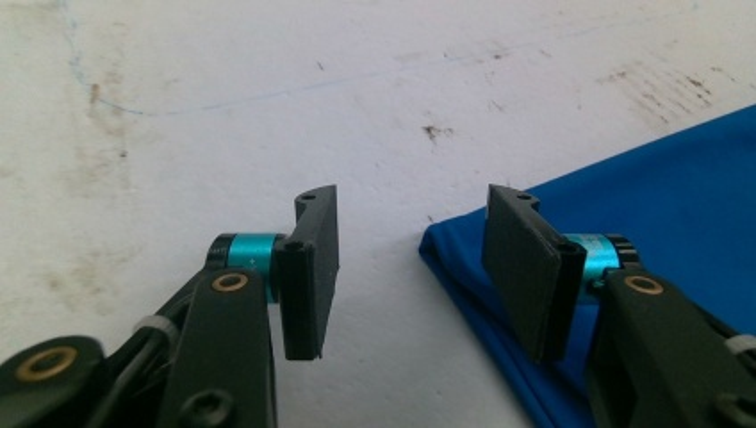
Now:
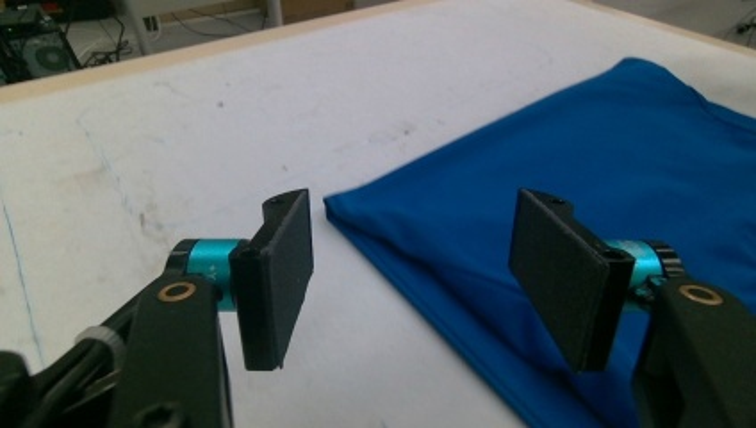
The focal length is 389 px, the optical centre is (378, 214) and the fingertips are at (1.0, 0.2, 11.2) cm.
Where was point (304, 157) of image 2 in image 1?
[350, 57]
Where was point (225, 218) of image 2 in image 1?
[221, 120]
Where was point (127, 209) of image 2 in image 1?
[76, 72]
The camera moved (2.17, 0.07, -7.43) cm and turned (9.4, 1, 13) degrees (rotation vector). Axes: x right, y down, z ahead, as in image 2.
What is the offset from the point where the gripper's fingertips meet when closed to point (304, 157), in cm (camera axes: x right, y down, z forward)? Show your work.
Same point in image 1: (350, 57)
Lens distortion: small
With the camera's turn undone = (350, 57) rotated by (-9.4, -1, -13) degrees = (319, 137)
Disparity in y = 137 - 157 = -20 px
Pixels from centre = 137 - 214 = -77 px
Depth = (focal length * move down - pixels from centre * move ahead) / disparity = (389 * 0.07 - (-77) * (-7.43)) / (-20) = (27.23 - 572.11) / (-20) = -544.88 / (-20) = 27.2 cm
Right of the camera = (x - centre x) * depth / focal length = (304 - 378) * 27.2 / 389 = -5.2 cm
Down from the camera = (y - centre y) * depth / focal length = (157 - 214) * 27.2 / 389 = -4.0 cm
From the fingertips = (right, down, depth) - fingertips = (-5.2, -4.0, 27.2) - (1.0, 0.2, 11.2) = (-6.2, -4.2, 16.0) cm
If I closed now, would that point be between the fingertips? no
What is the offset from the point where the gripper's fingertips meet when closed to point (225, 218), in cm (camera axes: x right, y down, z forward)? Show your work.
Same point in image 1: (221, 120)
Lens distortion: small
With the camera's turn undone = (221, 120) rotated by (-9.4, -1, -13) degrees = (206, 222)
Disparity in x = 206 - 225 = -19 px
Pixels from centre = 206 - 378 = -172 px
Depth = (focal length * move right - pixels from centre * move ahead) / disparity = (389 * 2.17 - (-172) * (-7.43)) / (-19) = (844.13 - 1277.96) / (-19) = -433.83 / (-19) = 22.8 cm
Right of the camera = (x - centre x) * depth / focal length = (225 - 378) * 22.8 / 389 = -9.0 cm
Down from the camera = (y - centre y) * depth / focal length = (218 - 214) * 22.8 / 389 = 0.2 cm
From the fingertips = (right, down, depth) - fingertips = (-9.0, 0.2, 22.8) - (1.0, 0.2, 11.2) = (-10.0, 0.0, 11.6) cm
If I closed now, would that point be between the fingertips? no
